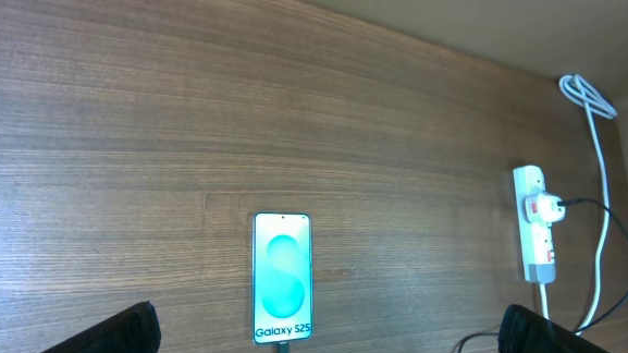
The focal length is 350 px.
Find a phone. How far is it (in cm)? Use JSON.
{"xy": [282, 232], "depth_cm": 41.7}
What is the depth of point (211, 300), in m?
0.37
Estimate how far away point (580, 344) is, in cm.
7.0
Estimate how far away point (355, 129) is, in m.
0.50
